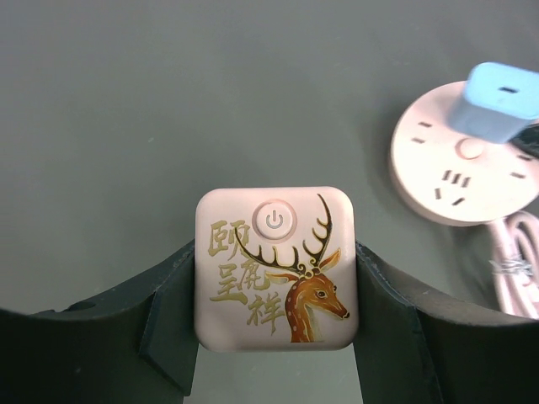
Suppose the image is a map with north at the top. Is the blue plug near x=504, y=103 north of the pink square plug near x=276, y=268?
Yes.

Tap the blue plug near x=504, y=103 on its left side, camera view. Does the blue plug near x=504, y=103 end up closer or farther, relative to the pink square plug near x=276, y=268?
Farther.

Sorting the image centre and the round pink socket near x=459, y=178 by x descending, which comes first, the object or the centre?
The object.

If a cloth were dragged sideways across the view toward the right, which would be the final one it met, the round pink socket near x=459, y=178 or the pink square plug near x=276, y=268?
The round pink socket.

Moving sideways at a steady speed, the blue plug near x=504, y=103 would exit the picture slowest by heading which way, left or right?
Left.

